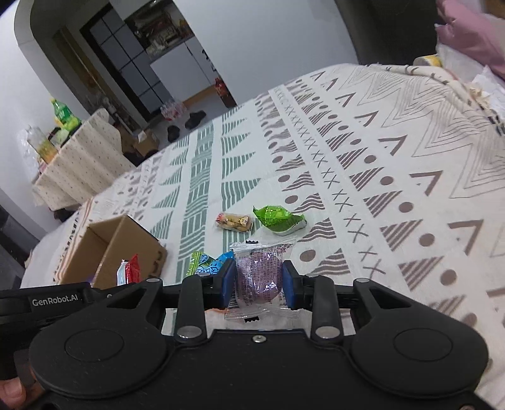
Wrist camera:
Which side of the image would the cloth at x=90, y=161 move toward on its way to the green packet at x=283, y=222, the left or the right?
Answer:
right
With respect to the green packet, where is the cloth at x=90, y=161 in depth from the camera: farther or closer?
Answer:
farther
